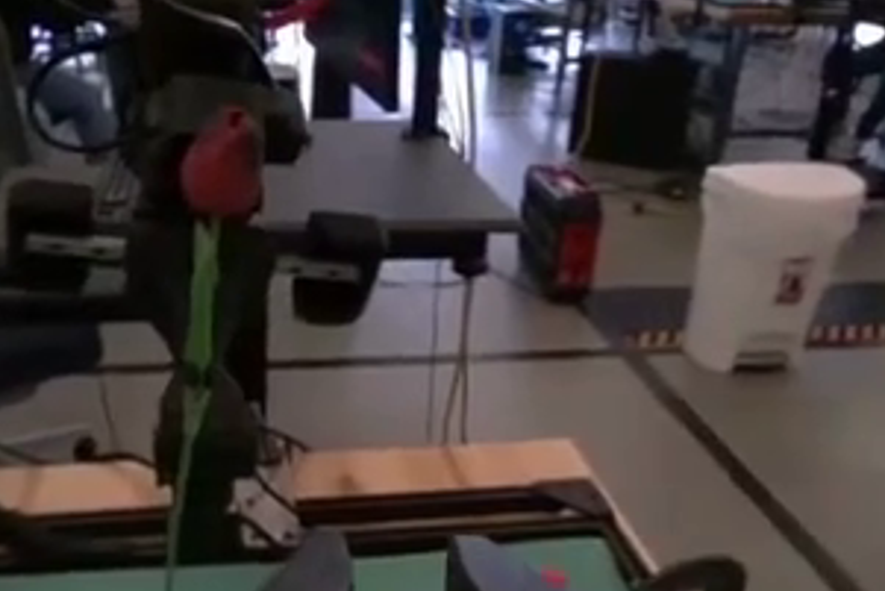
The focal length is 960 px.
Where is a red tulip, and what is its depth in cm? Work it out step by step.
Position in the image: (224, 154)
Opposite edges: (221, 113), (221, 219)
Span in pixels = 219 - 113 = 106 px
Actual span ~ 4.7 cm
Distance = focal length * actual span / span in pixels = 960 * 4.7 / 106 = 42.6 cm
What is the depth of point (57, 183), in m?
0.455
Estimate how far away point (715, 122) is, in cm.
456.0
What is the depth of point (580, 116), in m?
4.633
